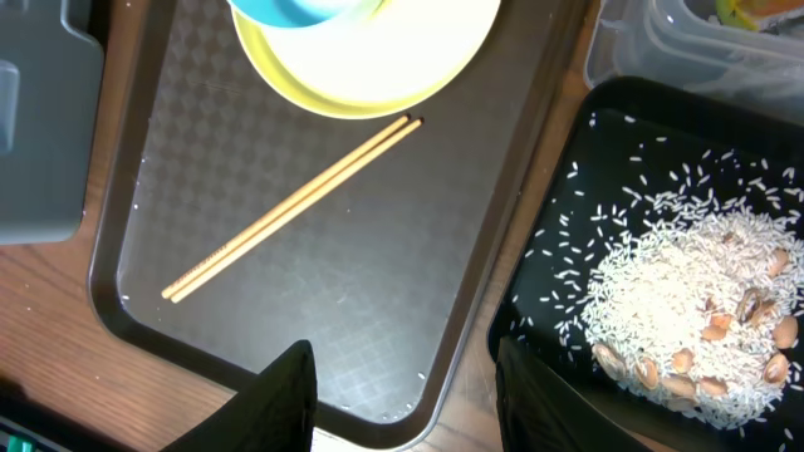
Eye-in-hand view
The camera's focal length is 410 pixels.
How far across, left or right, is the black tray located at (701, 124) from the jaws?

17.7 centimetres right

i need the depth for the black tray located at (701, 124)

23.6 centimetres

In the wrist camera's image, what's the vertical gap between the black tray located at (701, 124) and the gripper's pointing direction?

2.6 centimetres up

